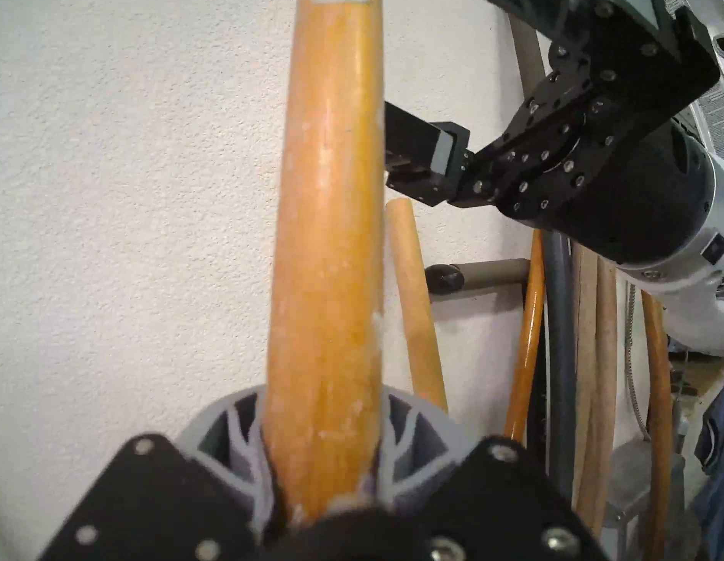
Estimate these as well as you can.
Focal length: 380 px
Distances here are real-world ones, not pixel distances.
* **straight-line distance point x=347, y=320 to point x=485, y=244:** 19 inches.
* **nearest to cam (point x=49, y=425|point x=498, y=83):** Point x=49, y=425.
* **lens-to-point x=485, y=244 distance:** 21 inches.
* **real distance point x=336, y=415 to point x=49, y=425:** 13 inches.
